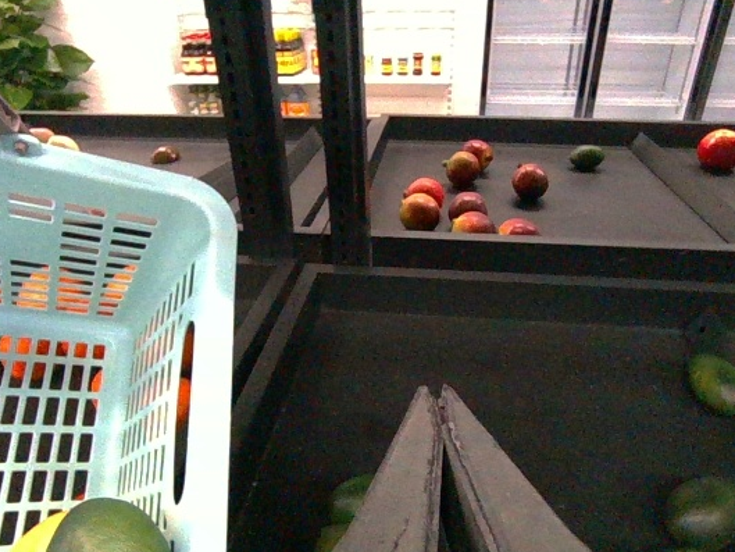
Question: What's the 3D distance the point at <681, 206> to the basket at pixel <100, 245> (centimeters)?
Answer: 116.1 cm.

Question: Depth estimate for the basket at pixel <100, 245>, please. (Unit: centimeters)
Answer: 36.7 cm.

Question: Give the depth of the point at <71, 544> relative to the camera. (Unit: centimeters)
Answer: 28.0 cm.

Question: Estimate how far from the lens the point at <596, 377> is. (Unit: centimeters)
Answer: 73.5 cm.

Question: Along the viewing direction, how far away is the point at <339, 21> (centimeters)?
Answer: 72.2 cm.

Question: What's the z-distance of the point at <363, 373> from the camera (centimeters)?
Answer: 76.0 cm.

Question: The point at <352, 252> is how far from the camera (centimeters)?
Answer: 88.1 cm.

